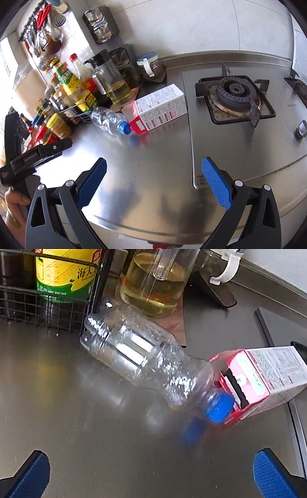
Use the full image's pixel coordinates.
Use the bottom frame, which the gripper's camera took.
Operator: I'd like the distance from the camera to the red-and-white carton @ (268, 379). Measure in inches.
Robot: around 9.6 in
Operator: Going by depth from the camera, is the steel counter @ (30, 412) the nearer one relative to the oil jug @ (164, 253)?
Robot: yes
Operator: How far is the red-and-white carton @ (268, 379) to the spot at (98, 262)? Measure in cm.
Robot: around 20.8 cm
